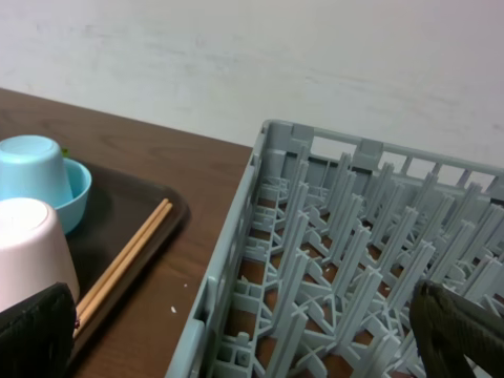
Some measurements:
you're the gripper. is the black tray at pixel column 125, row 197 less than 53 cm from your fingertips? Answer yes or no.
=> Yes
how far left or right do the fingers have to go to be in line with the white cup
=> 13.8 cm to the left
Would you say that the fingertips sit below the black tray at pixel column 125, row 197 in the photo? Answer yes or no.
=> Yes
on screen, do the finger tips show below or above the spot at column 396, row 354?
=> Above
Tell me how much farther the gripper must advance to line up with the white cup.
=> ~10.5 cm
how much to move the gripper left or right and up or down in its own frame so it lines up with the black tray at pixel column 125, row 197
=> 13.6 cm to the left / 11.3 cm down
